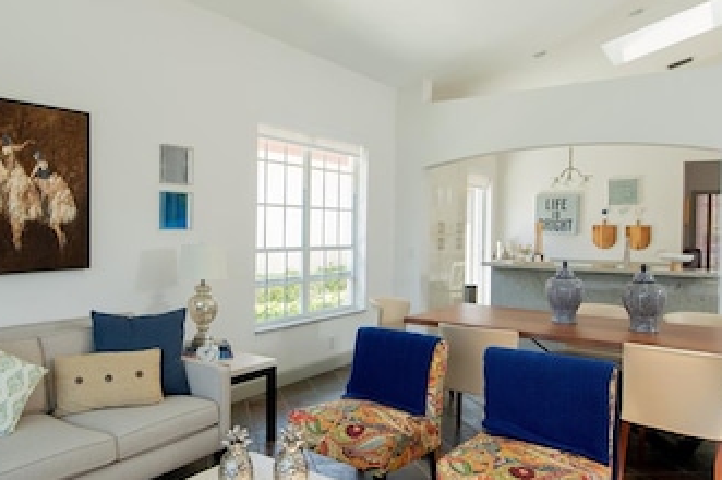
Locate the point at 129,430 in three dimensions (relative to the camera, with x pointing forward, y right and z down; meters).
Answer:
(2.71, -1.10, 0.90)

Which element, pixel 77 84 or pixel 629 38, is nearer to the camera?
pixel 77 84

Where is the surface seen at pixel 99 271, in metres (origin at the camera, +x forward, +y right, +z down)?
(3.61, -1.66, 0.20)

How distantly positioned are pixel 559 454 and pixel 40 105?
318 centimetres

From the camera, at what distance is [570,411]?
275 cm

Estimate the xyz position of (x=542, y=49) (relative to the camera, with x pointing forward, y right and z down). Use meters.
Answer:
(7.15, 1.95, -2.12)

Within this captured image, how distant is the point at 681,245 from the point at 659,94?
3.92 metres

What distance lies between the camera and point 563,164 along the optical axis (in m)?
9.59

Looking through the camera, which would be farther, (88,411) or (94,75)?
(94,75)

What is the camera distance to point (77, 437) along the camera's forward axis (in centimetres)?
253

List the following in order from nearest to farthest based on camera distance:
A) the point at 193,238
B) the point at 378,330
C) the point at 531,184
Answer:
the point at 378,330 → the point at 193,238 → the point at 531,184

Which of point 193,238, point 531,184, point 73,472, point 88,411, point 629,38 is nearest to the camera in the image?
point 73,472

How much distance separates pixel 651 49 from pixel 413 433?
6769mm

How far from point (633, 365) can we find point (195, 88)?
328cm

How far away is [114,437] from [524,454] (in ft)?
5.93

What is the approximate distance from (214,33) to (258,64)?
0.53m

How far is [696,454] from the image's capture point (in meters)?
4.10

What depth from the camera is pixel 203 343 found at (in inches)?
148

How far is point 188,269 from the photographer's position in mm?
3833

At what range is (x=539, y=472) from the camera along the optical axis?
2491mm

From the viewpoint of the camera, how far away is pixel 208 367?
3331mm

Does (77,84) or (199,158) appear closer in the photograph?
(77,84)

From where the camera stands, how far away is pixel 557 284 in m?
4.20
